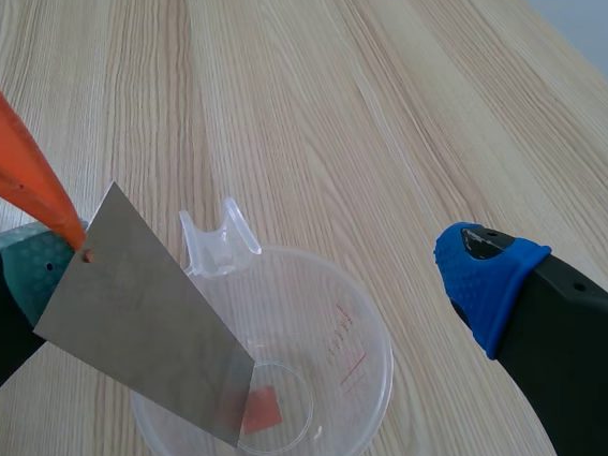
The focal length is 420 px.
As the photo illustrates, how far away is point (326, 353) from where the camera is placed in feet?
0.789

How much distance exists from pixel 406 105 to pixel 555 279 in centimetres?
31.6

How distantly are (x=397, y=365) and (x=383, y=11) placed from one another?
0.389 meters

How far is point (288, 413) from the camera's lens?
222mm

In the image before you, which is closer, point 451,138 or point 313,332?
point 313,332

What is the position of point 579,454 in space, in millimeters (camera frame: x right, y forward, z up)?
(49, 74, -41)

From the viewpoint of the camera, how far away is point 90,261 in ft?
0.300

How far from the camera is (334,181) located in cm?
31.5

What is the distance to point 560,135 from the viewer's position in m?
0.356

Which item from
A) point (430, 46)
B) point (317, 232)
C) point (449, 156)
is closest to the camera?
point (317, 232)

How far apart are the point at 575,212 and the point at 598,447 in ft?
0.940

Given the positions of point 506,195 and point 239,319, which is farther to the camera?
point 506,195

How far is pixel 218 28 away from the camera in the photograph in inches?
16.80

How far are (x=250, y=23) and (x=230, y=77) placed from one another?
0.310 feet

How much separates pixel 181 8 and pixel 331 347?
39.6cm

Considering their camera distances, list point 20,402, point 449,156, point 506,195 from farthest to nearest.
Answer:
point 449,156 > point 506,195 > point 20,402

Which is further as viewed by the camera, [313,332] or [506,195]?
[506,195]

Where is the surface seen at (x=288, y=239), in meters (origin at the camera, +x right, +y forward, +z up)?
(-0.010, 0.284, -0.008)

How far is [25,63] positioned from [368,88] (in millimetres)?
315

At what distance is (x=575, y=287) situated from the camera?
0.257 ft

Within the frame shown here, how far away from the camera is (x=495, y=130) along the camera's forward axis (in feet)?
1.169

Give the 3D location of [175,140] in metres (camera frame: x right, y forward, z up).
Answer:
(-0.102, 0.333, 0.070)

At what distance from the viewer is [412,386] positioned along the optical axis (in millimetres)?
232
